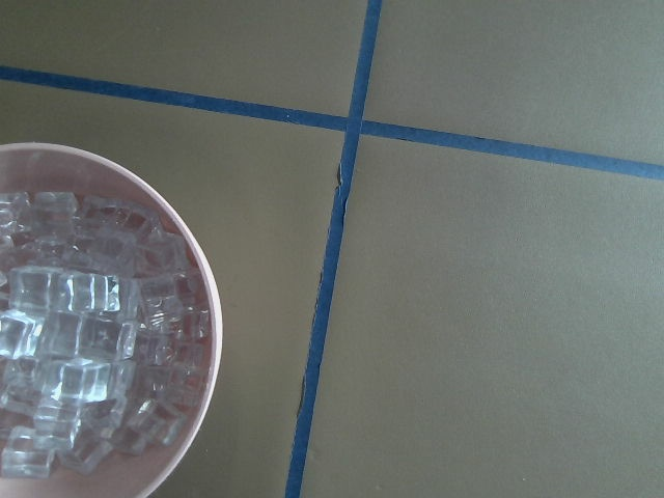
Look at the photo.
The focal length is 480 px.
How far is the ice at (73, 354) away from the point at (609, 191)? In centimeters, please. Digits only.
36.3
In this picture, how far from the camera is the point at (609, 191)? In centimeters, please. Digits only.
33.3
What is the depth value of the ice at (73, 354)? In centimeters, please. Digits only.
27.9
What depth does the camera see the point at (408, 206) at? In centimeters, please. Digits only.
33.6
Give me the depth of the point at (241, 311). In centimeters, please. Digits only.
33.3
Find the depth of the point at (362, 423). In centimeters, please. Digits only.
32.6
